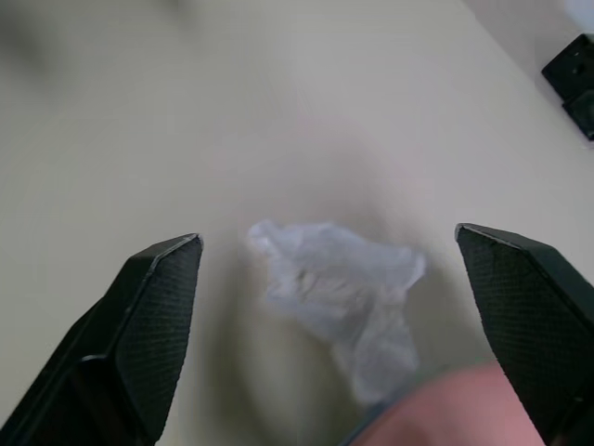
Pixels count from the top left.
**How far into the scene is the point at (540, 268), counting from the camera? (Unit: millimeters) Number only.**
67

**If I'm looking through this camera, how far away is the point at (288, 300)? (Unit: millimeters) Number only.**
137

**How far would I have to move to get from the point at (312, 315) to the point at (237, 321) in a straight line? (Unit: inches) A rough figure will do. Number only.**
1

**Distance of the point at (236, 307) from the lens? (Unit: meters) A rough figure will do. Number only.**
0.13

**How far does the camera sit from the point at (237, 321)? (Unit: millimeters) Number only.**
128

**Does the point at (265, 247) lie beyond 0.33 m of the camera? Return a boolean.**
false

